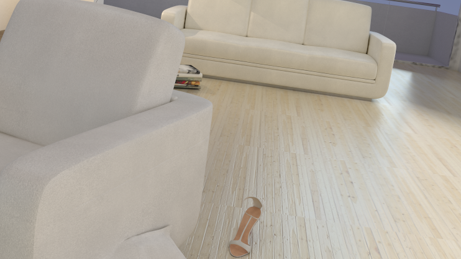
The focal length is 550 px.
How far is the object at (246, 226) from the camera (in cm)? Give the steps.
Opposite edges: (253, 196), (237, 257)
Physical size ≈ 24.5 cm
Apparent size = √((253 - 237)² + (257 - 196)²) = 63 px
Distance = focal length · physical size / apparent size = 550 · 24.5 / 63 = 213.9 cm
